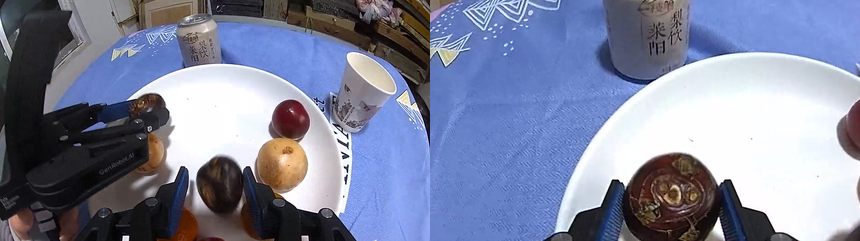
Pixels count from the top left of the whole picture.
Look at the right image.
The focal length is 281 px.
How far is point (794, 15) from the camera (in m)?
0.289
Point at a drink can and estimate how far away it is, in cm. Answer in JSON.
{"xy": [648, 20], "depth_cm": 17.5}
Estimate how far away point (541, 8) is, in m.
0.286
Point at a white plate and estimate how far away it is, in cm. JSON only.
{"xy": [742, 102], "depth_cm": 18.2}
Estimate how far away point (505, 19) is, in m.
0.282
